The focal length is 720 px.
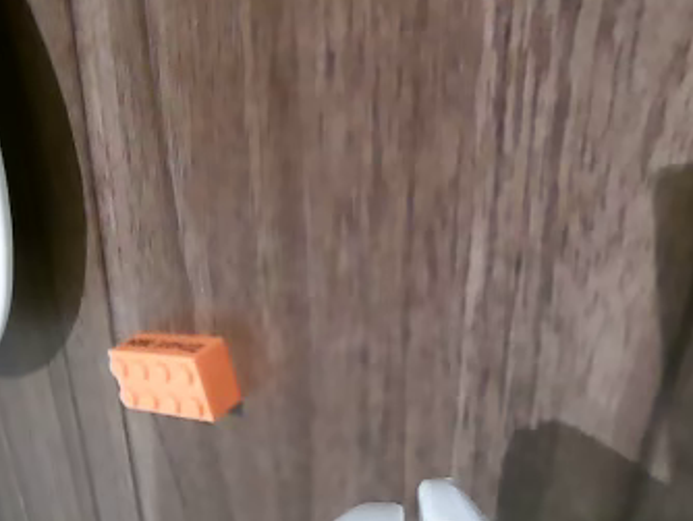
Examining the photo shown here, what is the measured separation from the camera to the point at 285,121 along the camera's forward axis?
14.5cm

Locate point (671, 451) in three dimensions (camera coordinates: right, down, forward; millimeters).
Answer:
(53, 31, 121)

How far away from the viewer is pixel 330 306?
155 millimetres

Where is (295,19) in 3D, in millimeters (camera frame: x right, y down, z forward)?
(-10, -46, 135)

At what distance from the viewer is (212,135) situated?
0.520 ft

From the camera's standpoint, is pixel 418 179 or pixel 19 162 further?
pixel 19 162

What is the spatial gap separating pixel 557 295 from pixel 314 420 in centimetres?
7.2

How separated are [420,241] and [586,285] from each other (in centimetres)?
3.1

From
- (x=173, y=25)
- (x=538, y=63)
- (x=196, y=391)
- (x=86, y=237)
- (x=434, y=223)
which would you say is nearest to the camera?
(x=538, y=63)

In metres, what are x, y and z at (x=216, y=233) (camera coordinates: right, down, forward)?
(-0.031, -0.006, 0.169)

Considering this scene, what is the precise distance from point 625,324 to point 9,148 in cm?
17.7

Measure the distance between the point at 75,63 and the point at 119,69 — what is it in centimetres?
1.7

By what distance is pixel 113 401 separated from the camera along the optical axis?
0.741 ft

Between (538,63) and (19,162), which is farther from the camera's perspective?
(19,162)

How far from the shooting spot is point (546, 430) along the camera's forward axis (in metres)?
0.134

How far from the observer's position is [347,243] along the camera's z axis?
0.146m

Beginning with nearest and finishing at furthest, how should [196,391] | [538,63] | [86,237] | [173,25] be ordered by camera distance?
1. [538,63]
2. [173,25]
3. [196,391]
4. [86,237]

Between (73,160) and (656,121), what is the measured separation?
14.8 cm

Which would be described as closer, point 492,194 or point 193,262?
point 492,194

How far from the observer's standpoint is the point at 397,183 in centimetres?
13.4

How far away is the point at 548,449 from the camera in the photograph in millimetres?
135

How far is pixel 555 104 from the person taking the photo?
112mm
